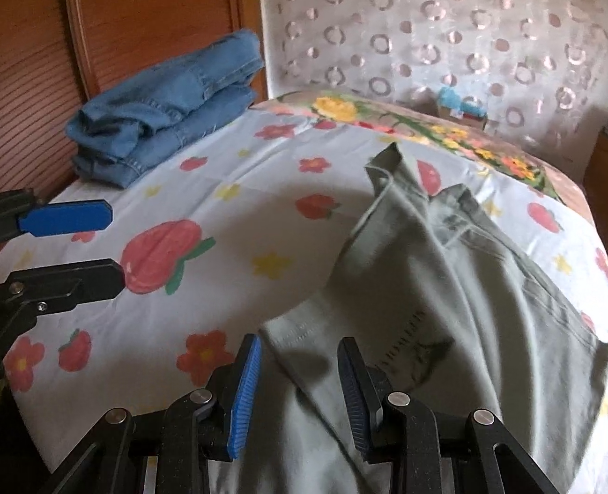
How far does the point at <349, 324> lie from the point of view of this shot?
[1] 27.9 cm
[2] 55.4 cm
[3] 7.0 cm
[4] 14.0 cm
[4] 14.0 cm
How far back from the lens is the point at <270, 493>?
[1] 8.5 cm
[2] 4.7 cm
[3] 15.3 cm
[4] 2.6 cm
[1] 8.5 cm
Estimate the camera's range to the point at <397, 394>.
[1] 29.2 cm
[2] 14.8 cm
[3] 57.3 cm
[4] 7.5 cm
[4] 7.5 cm
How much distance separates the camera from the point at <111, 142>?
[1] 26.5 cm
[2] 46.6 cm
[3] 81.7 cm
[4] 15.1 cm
[1] 26.5 cm
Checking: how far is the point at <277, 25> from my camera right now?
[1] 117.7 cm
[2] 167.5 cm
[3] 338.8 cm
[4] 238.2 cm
[2] 167.5 cm
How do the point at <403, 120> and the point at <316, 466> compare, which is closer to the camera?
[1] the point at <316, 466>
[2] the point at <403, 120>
[1] the point at <316, 466>
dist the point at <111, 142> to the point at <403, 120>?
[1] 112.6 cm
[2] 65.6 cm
[1] 112.6 cm
